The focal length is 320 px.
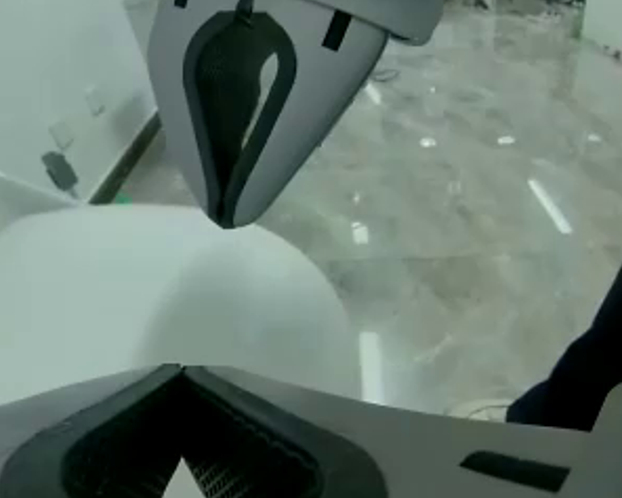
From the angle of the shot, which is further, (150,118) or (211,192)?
(150,118)

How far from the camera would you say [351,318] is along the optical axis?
75.3 cm

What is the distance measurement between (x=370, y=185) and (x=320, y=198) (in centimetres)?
17.1

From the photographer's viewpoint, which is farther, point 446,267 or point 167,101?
point 446,267

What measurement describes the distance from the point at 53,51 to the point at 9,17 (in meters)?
0.206

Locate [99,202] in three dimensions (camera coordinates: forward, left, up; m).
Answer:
(0.984, 0.764, 0.164)

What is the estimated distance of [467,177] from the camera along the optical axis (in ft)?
3.534

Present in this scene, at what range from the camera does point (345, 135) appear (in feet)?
4.224

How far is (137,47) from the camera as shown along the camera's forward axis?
1.224 m

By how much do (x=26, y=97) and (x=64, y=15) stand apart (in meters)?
0.409

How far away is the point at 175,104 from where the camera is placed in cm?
12.4

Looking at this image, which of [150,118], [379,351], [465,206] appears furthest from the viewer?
[150,118]

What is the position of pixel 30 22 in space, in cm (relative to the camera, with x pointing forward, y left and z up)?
(55.8, 79.2, 71.5)

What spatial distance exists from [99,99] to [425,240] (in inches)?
48.70

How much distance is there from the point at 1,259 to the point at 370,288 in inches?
29.27

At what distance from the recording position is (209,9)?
104 mm

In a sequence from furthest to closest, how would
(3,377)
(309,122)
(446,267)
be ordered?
(446,267), (3,377), (309,122)

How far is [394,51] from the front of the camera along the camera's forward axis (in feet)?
6.577

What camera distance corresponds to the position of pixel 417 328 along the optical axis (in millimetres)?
735

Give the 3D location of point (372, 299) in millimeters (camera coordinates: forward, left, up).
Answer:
(786, -144, -116)

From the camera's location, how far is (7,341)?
0.644 feet

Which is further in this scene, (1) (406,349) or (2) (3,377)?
(1) (406,349)

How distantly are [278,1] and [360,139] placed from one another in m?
1.220
